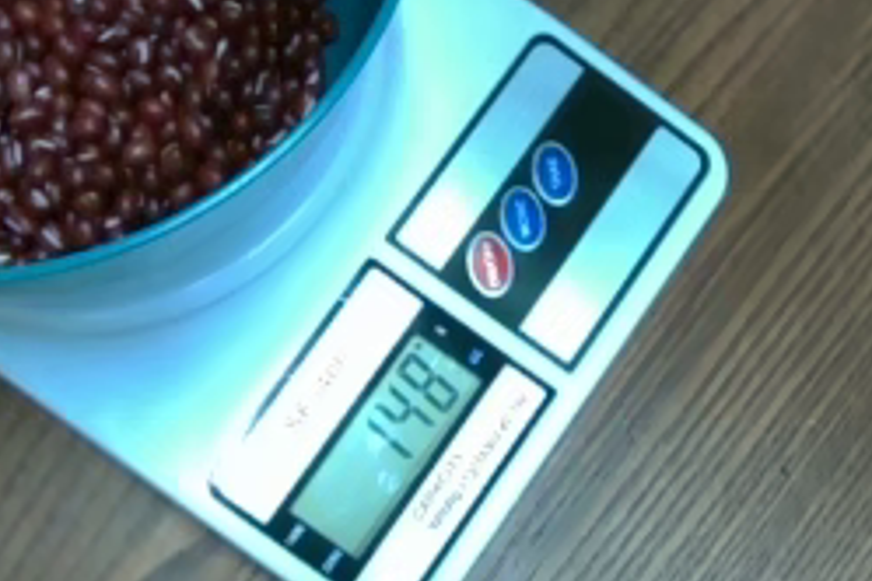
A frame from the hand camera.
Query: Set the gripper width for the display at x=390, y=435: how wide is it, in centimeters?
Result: 2.1 centimeters
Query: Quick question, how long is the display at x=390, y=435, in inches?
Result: 2.0 inches
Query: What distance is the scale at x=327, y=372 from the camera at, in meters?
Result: 0.269 meters
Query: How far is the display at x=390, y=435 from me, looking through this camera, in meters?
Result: 0.270 meters
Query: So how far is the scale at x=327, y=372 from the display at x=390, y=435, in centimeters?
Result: 2.1 centimeters
